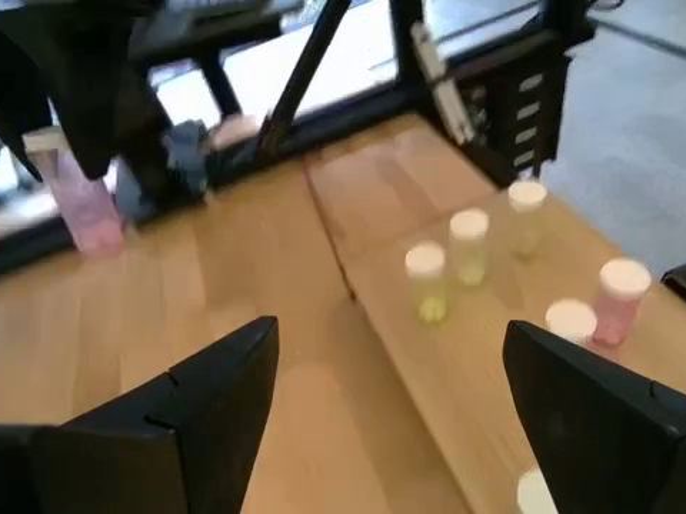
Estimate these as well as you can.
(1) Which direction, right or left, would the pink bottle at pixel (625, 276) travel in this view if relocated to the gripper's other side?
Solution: left
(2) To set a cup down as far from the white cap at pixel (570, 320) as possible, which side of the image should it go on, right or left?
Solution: left
